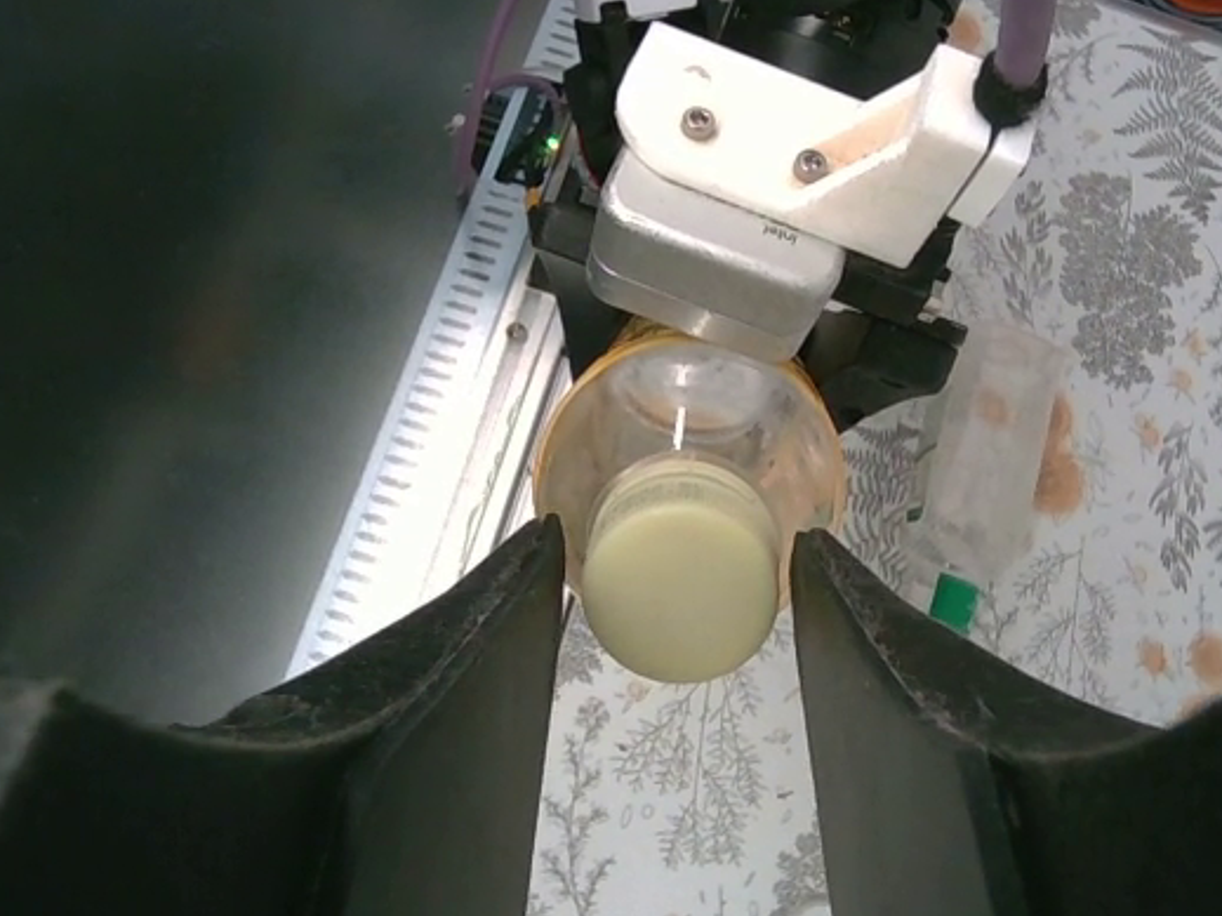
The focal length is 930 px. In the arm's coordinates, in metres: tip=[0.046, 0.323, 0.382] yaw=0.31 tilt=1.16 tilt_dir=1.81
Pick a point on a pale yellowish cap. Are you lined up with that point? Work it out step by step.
Pale yellowish cap: pixel (683, 594)
Going straight down, the gripper lands at: (676, 546)
Offset right in the picture ≈ 0.000 m
Offset up in the picture ≈ -0.009 m
Picture right, in the arm's axes = (cos(yaw), sin(yaw)) = (cos(0.31), sin(0.31)) = (0.952, 0.305)
Picture up, in the arm's axes = (-sin(yaw), cos(yaw)) = (-0.305, 0.952)
Move = offset right × picture right + offset up × picture up = 0.000 × (0.952, 0.305) + (-0.009) × (-0.305, 0.952) = (0.003, -0.009) m
New position = tip + move = (0.046, 0.323) + (0.003, -0.009) = (0.049, 0.314) m
Distance to move = √(0.003² + (-0.009)²) = 0.009 m
Lined up (within 0.02 m)? 0.009 < 0.02, so yes
